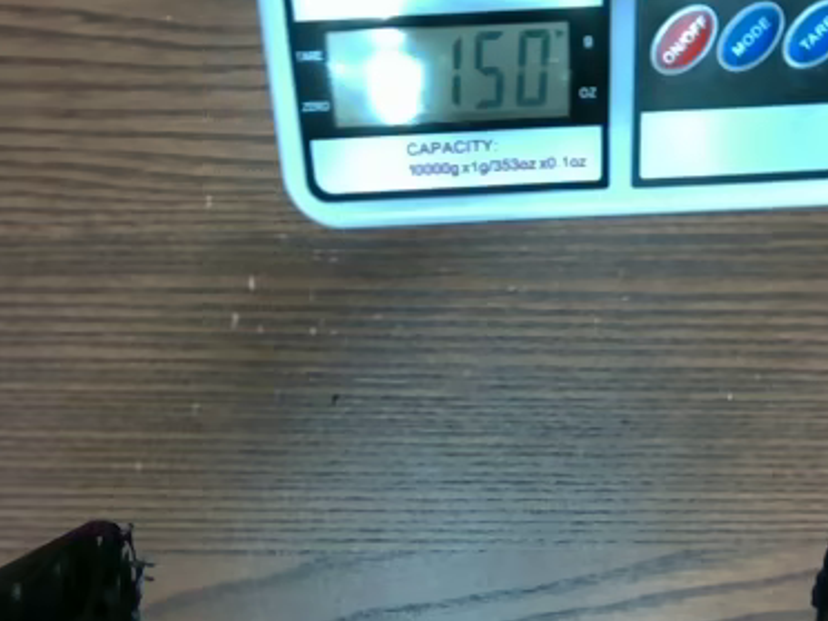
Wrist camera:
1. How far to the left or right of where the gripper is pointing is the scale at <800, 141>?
right: 7.1 cm
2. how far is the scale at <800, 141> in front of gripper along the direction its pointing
9.3 cm
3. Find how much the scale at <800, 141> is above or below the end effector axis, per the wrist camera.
up: 3.5 cm
